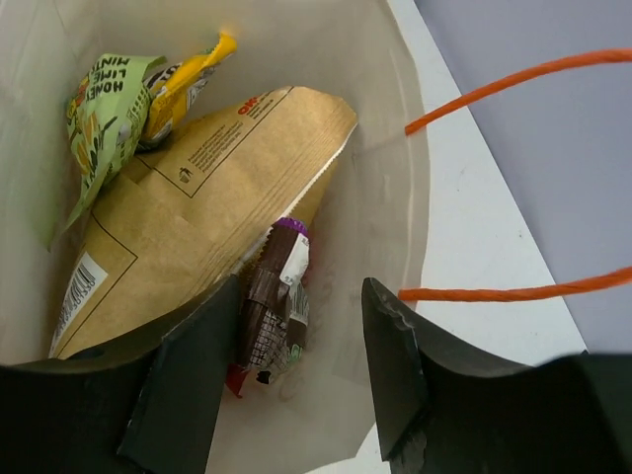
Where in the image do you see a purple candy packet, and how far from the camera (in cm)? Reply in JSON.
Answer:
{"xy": [276, 297], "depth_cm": 14.9}

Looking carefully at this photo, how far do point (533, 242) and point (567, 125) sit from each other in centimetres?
17.5

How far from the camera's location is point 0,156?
0.121m

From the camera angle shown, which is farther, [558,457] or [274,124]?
[274,124]

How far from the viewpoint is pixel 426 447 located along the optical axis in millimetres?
74

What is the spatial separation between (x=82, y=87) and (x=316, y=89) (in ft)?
0.367

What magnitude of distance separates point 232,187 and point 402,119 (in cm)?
8.2

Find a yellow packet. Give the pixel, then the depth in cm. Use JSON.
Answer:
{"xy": [192, 70], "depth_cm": 18.9}

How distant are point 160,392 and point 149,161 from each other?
5.52 inches

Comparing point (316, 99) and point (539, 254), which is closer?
point (316, 99)

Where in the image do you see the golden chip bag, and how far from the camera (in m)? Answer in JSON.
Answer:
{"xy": [177, 227], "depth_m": 0.169}

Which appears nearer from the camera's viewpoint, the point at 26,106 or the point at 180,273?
the point at 26,106

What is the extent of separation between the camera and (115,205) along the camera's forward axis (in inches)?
6.94

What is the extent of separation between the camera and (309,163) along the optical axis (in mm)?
184

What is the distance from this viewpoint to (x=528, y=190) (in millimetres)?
560

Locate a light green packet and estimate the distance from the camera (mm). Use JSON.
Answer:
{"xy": [103, 119], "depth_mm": 155}

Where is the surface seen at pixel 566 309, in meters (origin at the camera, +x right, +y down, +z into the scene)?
(0.379, 0.101, 0.581)

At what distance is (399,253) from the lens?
0.553 ft

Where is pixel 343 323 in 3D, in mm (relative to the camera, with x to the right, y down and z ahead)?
(13, 38, 185)

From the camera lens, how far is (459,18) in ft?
1.709

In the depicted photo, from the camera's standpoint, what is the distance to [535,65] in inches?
18.39
